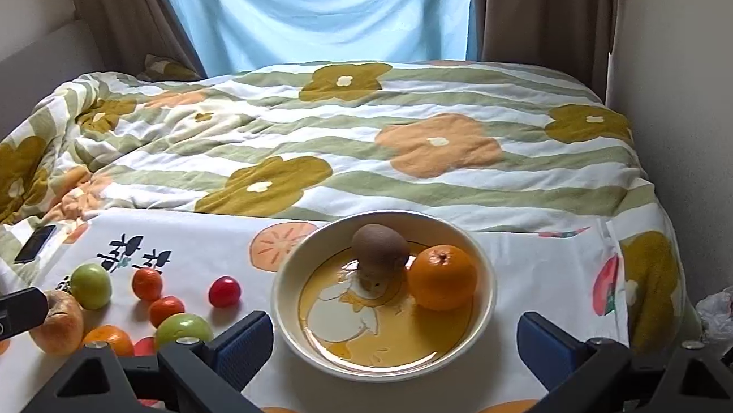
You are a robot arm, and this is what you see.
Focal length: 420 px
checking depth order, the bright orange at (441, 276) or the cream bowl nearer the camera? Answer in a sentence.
The bright orange is closest.
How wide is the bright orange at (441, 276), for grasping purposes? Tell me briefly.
About 2.4 inches, judging by the image.
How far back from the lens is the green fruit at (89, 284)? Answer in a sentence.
The green fruit at (89, 284) sits about 14.8 inches away.
